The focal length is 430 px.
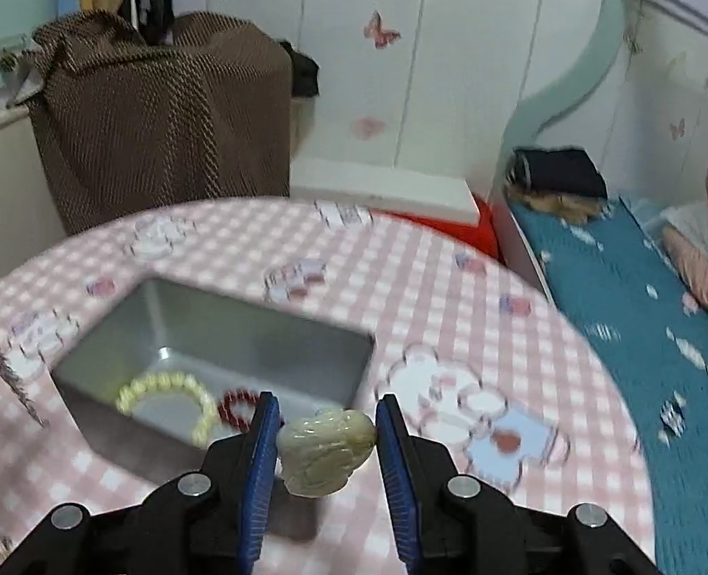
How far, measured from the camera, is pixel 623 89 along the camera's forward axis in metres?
1.23

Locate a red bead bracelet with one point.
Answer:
[237, 406]

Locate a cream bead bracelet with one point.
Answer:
[167, 393]

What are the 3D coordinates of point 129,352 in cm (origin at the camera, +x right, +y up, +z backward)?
(-13.6, -3.9, -23.2)

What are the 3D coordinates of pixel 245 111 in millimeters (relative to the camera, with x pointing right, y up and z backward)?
(-239, 400, -886)

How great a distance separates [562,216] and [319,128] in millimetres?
898

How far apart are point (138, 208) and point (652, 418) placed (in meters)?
1.14

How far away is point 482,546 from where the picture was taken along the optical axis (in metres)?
0.06

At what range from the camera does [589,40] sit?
1161 mm

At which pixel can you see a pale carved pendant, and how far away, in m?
[327, 450], 0.112 m

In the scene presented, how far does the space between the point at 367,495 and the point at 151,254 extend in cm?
29.5

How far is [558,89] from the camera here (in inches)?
50.24

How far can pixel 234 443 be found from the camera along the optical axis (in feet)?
0.31

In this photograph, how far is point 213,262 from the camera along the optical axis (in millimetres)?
372

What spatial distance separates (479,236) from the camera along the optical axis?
4.239 feet

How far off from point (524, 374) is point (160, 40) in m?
1.44

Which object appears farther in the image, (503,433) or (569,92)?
(569,92)

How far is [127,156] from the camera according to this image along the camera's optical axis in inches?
30.97

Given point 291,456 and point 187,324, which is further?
point 187,324

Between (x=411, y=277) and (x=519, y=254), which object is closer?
(x=411, y=277)
